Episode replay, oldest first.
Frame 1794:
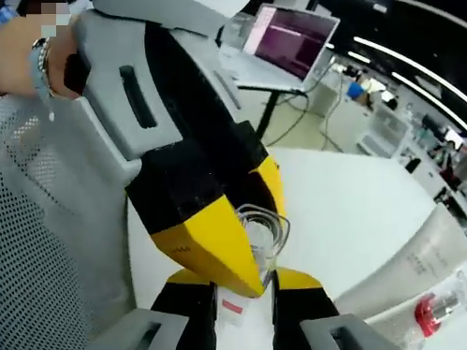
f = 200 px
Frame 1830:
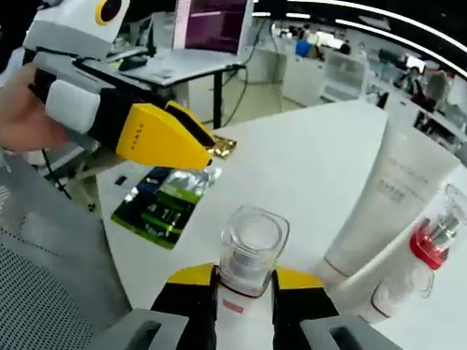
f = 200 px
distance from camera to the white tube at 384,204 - 11 cm
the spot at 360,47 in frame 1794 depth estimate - 329 cm
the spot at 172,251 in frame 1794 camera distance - 6 cm
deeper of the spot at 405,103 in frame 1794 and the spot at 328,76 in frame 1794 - the spot at 405,103 in frame 1794
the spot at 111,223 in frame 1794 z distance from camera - 21 cm
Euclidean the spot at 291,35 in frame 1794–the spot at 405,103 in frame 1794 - 471 cm
